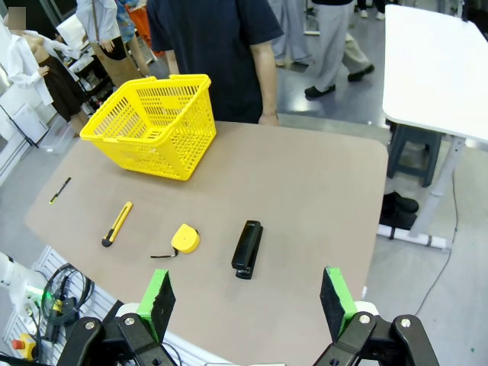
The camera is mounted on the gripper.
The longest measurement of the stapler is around 12cm.
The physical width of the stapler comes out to 4cm.
